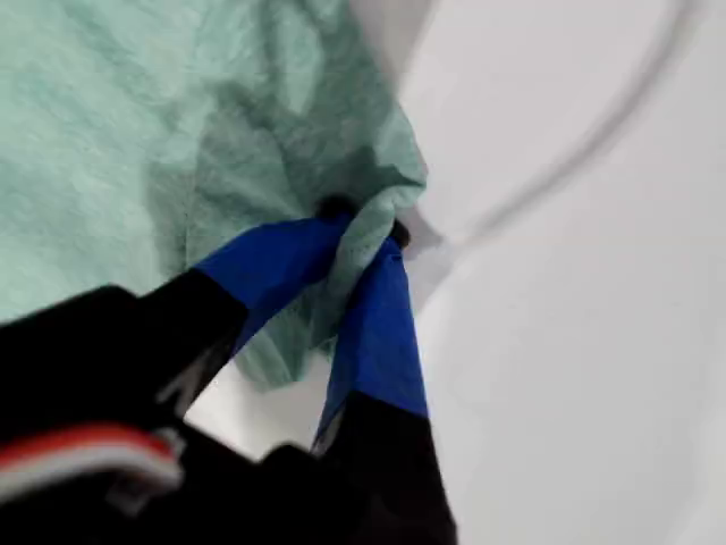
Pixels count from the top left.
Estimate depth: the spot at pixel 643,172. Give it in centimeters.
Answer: 16.8 cm.
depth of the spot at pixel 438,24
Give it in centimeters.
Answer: 16.0 cm.
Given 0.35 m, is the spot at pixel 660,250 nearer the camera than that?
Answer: Yes.
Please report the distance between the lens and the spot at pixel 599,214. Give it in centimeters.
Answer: 17.6 cm.
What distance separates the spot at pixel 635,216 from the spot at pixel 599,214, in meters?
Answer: 0.010 m.
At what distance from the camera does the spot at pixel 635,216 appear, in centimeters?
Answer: 17.4 cm.
